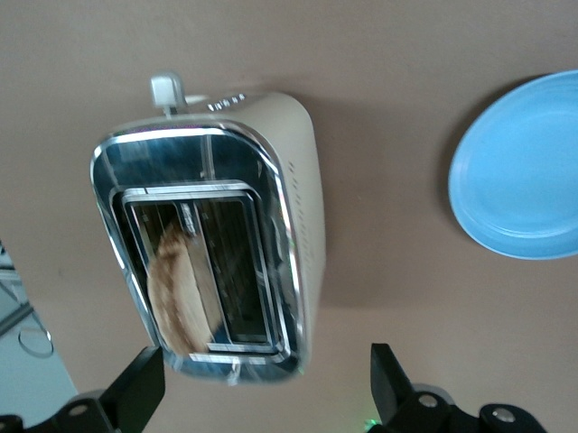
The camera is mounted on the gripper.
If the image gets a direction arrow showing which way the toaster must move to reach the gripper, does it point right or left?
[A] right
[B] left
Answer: [A] right
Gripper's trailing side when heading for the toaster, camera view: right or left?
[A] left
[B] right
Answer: [B] right
